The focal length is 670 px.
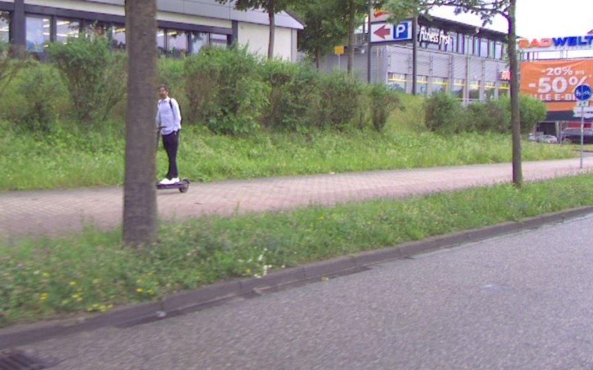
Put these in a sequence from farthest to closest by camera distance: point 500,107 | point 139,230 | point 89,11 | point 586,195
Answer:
point 500,107, point 89,11, point 586,195, point 139,230

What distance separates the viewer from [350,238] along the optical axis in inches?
342

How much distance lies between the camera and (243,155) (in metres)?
19.6

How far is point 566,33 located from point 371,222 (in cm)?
4209

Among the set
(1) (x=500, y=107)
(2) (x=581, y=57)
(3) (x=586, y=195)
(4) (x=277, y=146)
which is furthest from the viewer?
(2) (x=581, y=57)

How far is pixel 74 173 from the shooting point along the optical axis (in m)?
12.8

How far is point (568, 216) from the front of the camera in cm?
1372

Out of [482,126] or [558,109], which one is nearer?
[482,126]

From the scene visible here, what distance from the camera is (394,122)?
1179 inches

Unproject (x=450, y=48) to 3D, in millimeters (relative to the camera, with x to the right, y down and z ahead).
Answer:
(13761, -12197, 65558)

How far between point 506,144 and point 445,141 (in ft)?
7.43

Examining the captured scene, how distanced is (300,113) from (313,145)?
1326 millimetres

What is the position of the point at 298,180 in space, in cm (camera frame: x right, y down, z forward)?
(0, -10, 1589)

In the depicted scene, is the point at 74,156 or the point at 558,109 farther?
the point at 558,109

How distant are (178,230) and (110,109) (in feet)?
36.4

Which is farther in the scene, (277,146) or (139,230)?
(277,146)

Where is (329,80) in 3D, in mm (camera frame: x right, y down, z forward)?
(1096, -3565, 24217)

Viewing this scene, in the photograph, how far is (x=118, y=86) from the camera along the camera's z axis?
17.2 metres

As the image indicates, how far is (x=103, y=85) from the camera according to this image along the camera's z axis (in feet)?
55.1

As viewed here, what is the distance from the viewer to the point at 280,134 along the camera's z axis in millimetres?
22227

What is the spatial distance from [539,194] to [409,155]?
8.70m

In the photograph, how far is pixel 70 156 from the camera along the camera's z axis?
12.8 m

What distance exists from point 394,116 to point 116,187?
66.8 ft
